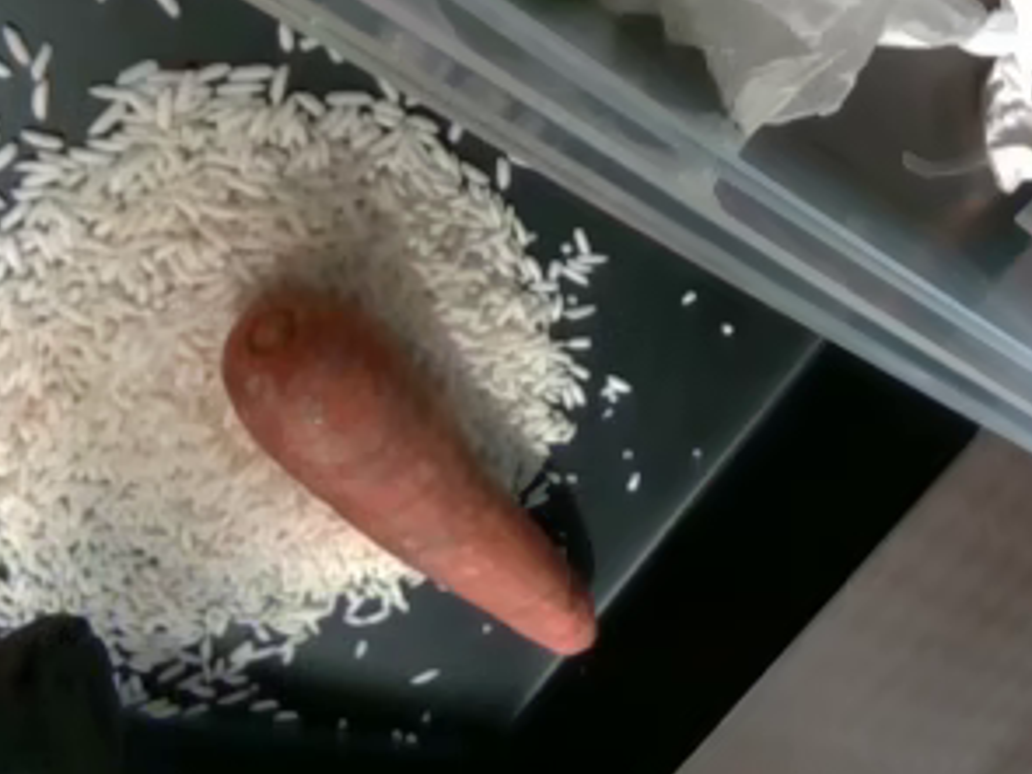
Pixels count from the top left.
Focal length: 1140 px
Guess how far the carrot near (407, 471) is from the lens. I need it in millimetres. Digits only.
193
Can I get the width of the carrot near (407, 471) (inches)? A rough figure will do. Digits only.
1
